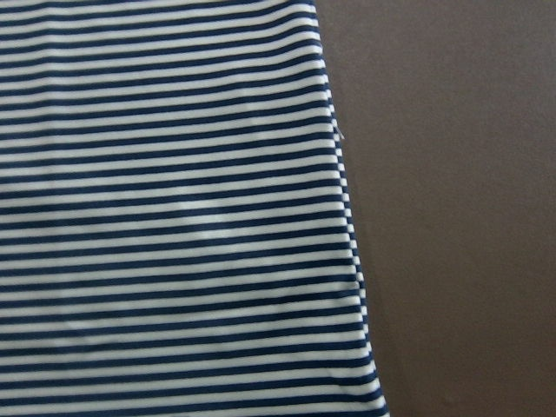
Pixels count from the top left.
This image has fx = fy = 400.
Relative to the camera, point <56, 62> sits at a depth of 179 mm.
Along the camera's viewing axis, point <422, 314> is 159 mm out.
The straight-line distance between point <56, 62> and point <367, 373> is 186 mm.
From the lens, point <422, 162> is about 166 mm away.
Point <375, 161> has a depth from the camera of 166 mm.
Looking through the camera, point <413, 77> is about 170 mm away.
